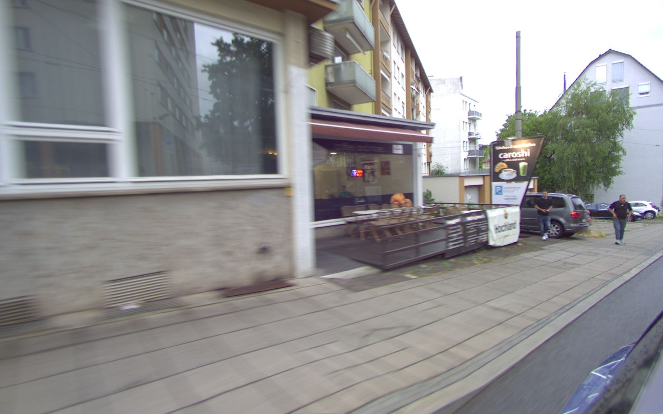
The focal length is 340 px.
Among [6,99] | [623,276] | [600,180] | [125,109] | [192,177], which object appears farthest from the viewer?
[600,180]

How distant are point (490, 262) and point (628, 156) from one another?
40446mm

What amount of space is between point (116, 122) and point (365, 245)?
5.99 meters

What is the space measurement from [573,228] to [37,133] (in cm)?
1504

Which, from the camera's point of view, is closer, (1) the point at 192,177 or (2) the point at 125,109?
(2) the point at 125,109

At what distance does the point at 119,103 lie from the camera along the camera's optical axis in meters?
4.24

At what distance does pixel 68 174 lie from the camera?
4169mm

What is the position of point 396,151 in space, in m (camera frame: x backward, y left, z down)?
(-11.53, -2.34, -1.65)

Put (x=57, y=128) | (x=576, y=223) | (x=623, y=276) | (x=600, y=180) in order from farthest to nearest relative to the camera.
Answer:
(x=600, y=180) > (x=576, y=223) > (x=623, y=276) > (x=57, y=128)

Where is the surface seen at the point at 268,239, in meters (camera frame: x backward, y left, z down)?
(-5.42, 0.93, 0.56)

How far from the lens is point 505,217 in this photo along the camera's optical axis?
9.25 metres

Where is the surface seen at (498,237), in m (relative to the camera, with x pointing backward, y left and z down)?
(-8.96, -4.48, 0.86)

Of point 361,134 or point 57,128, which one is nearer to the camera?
point 57,128

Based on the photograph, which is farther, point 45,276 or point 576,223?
point 576,223

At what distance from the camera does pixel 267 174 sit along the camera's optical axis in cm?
615

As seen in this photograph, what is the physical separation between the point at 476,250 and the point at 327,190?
8076 mm

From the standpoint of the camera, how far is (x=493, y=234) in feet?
29.1

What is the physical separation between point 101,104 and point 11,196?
1.45m

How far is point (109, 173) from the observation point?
4.33m

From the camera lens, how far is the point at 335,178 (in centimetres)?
1528

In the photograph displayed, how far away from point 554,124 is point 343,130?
35615mm

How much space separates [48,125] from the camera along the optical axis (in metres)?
4.05

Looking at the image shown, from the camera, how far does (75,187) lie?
3.95 m
